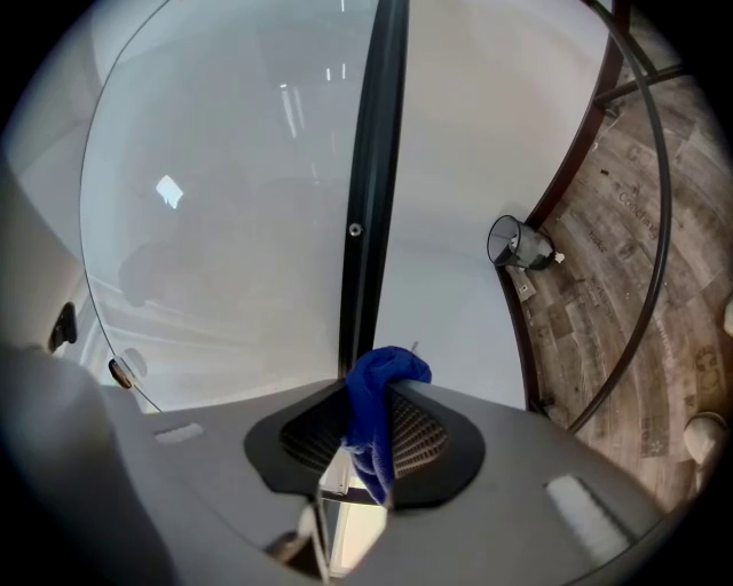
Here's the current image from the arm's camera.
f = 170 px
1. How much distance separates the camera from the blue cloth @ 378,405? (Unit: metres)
About 0.096 m
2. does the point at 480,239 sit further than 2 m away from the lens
No
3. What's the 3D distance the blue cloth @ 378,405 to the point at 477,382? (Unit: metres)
About 0.739 m
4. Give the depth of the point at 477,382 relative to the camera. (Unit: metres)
About 0.598 m
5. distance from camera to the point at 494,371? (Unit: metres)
About 0.611 m
